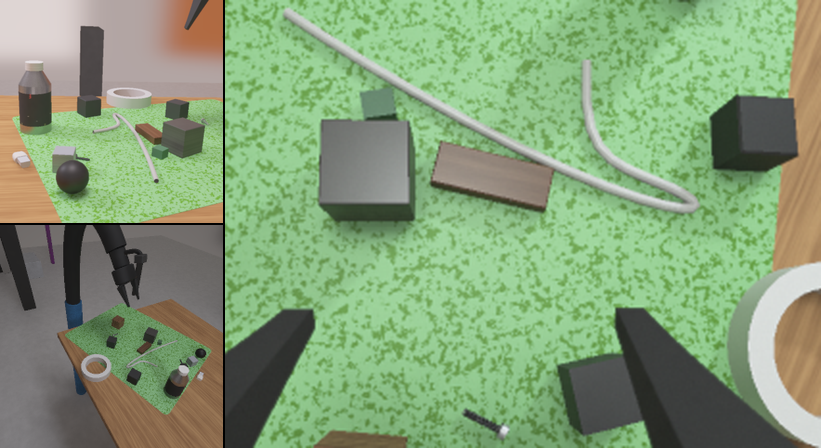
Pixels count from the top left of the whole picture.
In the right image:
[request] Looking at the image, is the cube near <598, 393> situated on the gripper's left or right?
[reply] Right
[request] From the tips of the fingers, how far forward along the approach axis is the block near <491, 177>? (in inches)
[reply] 7.3 inches
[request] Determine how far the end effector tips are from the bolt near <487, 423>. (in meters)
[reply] 0.183 meters
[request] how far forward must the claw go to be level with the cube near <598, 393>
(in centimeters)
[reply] 11.0 centimeters
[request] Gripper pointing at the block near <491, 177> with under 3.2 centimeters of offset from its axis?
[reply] Yes
